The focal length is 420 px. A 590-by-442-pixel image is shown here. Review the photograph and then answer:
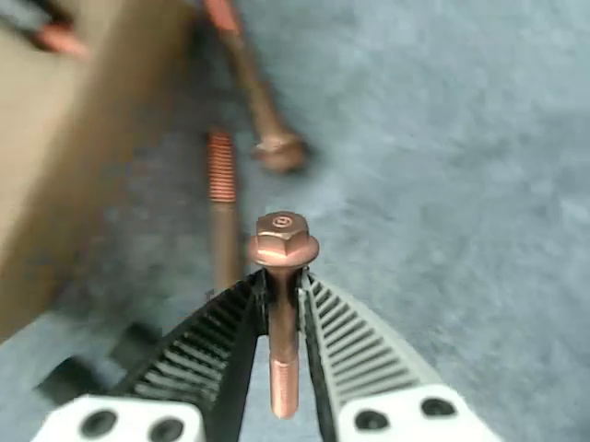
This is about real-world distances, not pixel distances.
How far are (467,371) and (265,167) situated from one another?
11.6cm

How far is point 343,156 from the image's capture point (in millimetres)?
156

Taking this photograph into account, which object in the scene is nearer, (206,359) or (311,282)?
(206,359)

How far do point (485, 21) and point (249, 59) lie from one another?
0.080m

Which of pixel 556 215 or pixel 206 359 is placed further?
pixel 556 215

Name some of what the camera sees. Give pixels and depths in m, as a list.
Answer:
- bolt [283,305]: 0.121 m

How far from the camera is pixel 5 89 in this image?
0.538ft

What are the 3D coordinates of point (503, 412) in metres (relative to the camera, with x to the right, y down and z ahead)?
(0.086, 0.079, 0.172)

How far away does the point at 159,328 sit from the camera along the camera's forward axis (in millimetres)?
185

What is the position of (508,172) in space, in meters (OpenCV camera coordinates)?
(0.077, -0.017, 0.149)

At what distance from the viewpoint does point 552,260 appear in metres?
0.155

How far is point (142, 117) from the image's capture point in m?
0.151

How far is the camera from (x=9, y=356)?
199 millimetres

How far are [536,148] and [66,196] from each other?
160 millimetres

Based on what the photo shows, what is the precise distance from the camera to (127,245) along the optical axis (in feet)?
0.580

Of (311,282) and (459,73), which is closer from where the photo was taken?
(311,282)

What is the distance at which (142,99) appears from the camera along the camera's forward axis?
142 millimetres

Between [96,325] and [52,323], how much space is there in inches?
0.86
